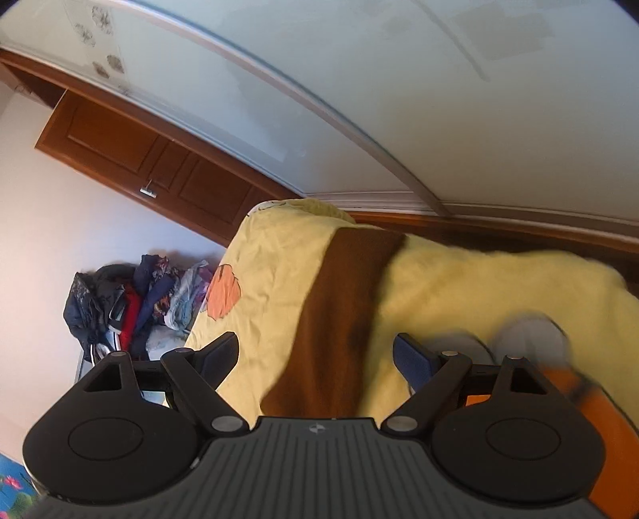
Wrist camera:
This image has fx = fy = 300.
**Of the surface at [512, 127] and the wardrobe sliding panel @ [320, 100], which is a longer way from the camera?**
The wardrobe sliding panel @ [320, 100]

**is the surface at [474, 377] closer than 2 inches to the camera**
No

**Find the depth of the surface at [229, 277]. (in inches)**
19.7 inches

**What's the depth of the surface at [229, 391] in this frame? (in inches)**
12.7 inches

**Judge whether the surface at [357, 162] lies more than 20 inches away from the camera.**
Yes

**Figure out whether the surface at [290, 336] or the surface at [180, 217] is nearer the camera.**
The surface at [290, 336]

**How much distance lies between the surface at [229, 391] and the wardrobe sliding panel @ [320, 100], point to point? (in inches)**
19.1 inches

